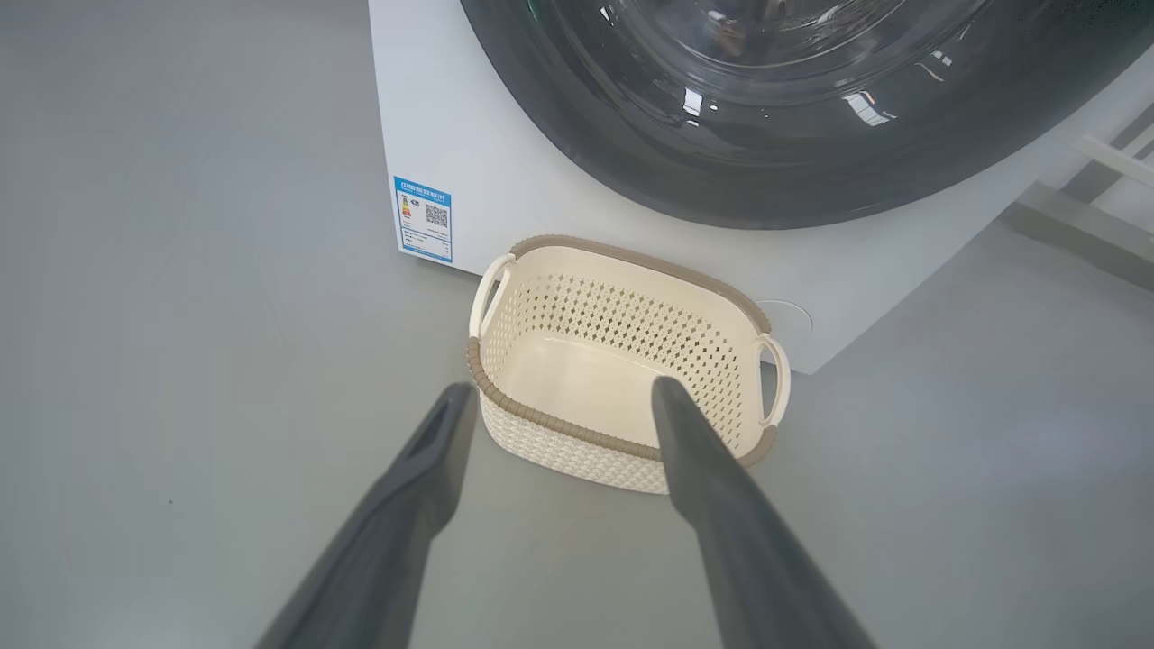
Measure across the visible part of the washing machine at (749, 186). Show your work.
True size ≈ 57.3 cm
Opposite edges: (389, 186), (1027, 186)
Size in pixels = 1027 - 389 = 638 px
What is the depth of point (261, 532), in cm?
34.5
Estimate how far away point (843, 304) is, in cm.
46.3
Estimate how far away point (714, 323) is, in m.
0.477
